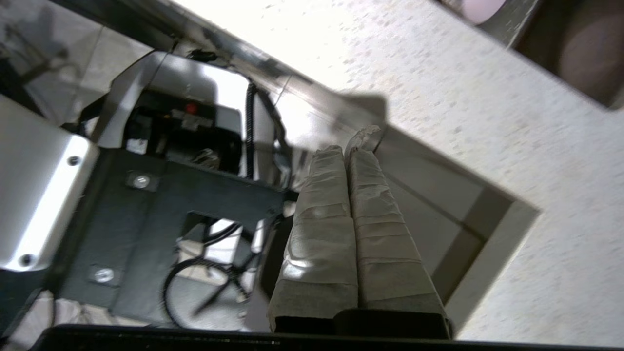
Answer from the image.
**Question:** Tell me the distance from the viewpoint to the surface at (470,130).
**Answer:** 25.9 cm

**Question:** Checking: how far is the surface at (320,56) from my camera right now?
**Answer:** 24.4 cm

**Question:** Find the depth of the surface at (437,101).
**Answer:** 25.4 cm

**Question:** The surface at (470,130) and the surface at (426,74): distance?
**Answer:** 6.0 cm

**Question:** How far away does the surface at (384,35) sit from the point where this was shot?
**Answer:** 24.4 cm

